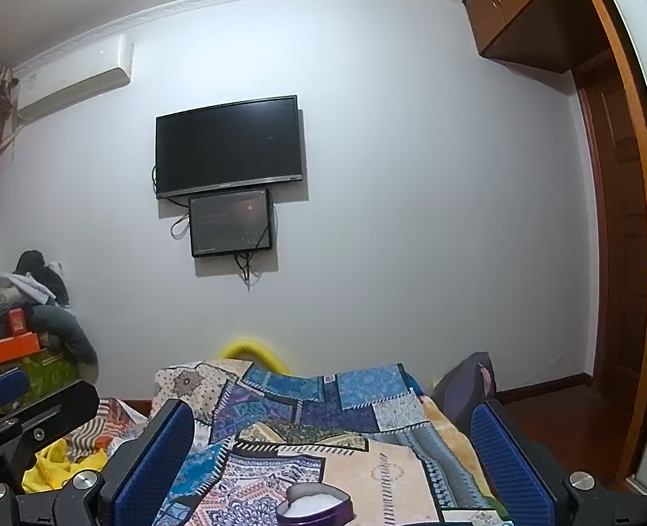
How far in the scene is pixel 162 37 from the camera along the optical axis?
1.689 meters

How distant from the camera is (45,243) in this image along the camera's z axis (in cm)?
168.4

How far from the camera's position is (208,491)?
1.461 ft

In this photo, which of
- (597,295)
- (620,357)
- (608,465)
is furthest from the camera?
(597,295)

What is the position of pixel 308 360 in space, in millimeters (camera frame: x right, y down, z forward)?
(-77, 481, 1756)

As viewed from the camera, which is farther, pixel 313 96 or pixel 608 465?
pixel 313 96

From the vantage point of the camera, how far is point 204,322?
1.733 m

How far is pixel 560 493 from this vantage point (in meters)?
0.058

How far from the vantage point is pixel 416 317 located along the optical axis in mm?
1769

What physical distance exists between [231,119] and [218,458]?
154.4 centimetres

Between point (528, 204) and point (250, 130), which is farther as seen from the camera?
point (528, 204)

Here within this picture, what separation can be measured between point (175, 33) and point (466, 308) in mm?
2279

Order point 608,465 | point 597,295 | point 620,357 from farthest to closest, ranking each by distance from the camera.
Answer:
point 597,295, point 620,357, point 608,465

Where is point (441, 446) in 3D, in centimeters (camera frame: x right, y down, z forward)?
(24.3, 36.8, 64.0)

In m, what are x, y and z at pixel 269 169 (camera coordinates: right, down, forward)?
(-0.252, -0.444, 1.656)

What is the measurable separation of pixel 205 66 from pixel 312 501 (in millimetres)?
2013

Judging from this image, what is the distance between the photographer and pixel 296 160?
1661mm

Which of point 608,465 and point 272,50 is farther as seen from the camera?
point 272,50

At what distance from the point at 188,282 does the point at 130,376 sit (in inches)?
25.41

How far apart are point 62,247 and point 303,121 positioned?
151.3 cm

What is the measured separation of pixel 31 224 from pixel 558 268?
125.03 inches

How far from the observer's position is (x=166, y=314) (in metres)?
1.725

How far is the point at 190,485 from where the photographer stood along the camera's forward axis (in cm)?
46.5
